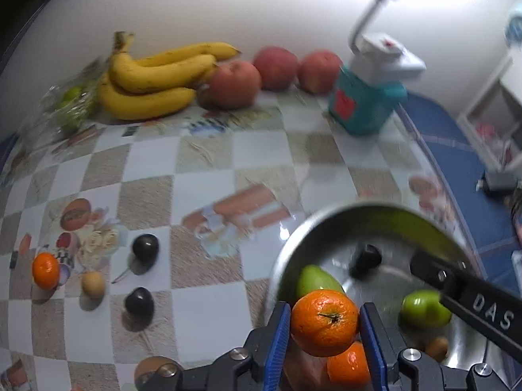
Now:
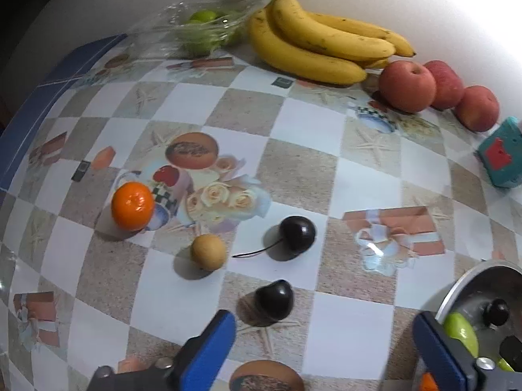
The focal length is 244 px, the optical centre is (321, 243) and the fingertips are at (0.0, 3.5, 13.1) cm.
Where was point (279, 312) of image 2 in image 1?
[146, 314]
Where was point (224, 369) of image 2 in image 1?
[127, 373]
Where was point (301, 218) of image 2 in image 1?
[144, 235]
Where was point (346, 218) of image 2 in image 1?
[185, 221]
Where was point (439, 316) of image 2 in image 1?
[275, 276]
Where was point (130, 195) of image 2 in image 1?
[41, 263]
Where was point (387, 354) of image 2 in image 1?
[251, 327]
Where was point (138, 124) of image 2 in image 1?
[40, 208]
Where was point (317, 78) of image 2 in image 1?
[156, 114]
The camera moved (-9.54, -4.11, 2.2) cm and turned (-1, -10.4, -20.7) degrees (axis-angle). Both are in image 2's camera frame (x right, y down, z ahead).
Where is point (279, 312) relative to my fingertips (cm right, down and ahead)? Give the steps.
Same point in image 1: (146, 314)
Lens distortion: too large to triangulate
Depth by eye ≈ 15.1 cm
Right of the camera ≈ -2.7 cm
Down from the camera ≈ 4.4 cm
Offset = (right, down, depth) - fingertips = (-2.7, 4.4, 15.1) - (0.0, 3.5, 13.1) = (-2.7, 0.9, 2.0) cm
Between the fingers? no
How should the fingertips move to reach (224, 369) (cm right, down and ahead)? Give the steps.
Same point in image 1: (127, 373)
Lens distortion: significant, but it mostly cancels in the depth
With the camera's turn undone = (127, 373) rotated by (1, 10.4, 20.7) degrees = (164, 293)
Shift in y = 293 - 369 = -76 px
Pixels from centre = 293 - 243 = 50 px
Depth = (focal length × move down - pixels from centre × move ahead) / shift = (244 × (-4.11) - 50 × 2.2) / (-76) = (-1002.84 - 110) / (-76) = -1112.84 / (-76) = 14.6 cm
Right of the camera ≈ -6.8 cm
Down from the camera ≈ 8.9 cm
Offset = (right, down, depth) - fingertips = (-6.8, 8.9, 14.6) - (0.0, 3.5, 13.1) = (-6.8, 5.4, 1.5) cm
Between the fingers? no
